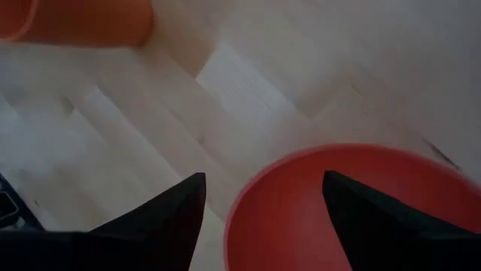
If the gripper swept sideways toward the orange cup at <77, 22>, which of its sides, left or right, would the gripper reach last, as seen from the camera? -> left
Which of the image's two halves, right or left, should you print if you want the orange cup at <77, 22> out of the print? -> right
